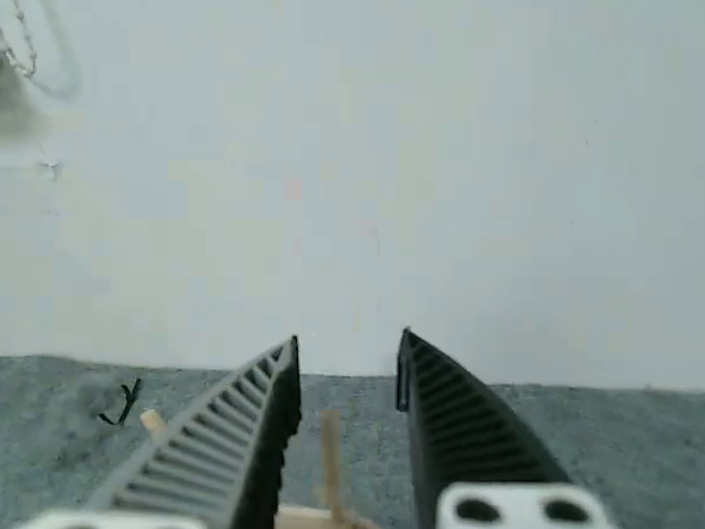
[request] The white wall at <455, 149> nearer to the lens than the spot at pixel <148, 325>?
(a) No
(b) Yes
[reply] (b)
